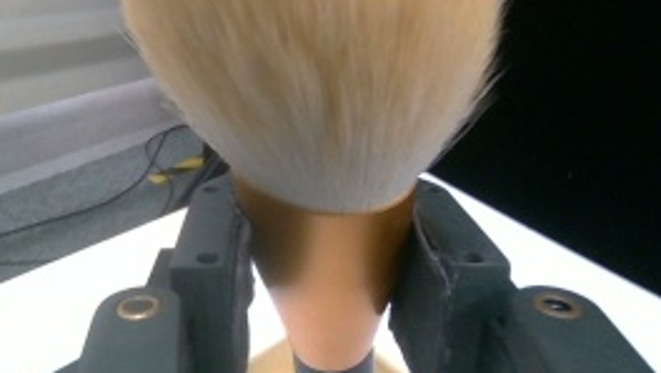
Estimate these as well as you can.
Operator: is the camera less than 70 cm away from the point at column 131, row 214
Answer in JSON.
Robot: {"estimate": false}
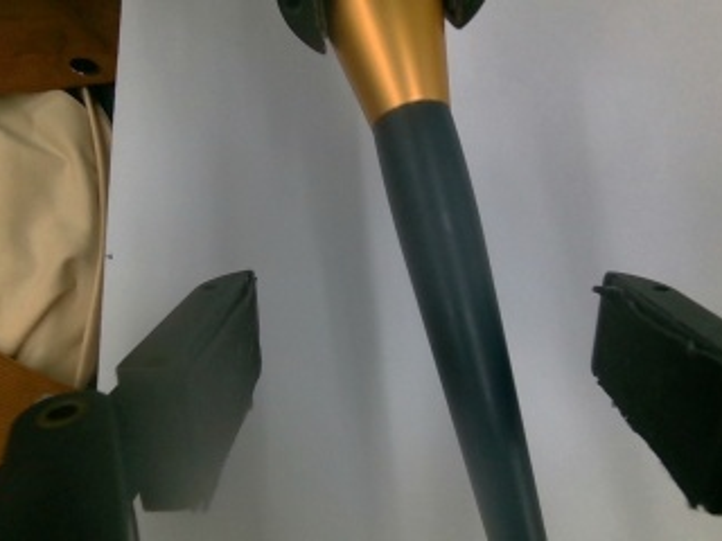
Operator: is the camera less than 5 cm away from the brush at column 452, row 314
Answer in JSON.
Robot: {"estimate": false}
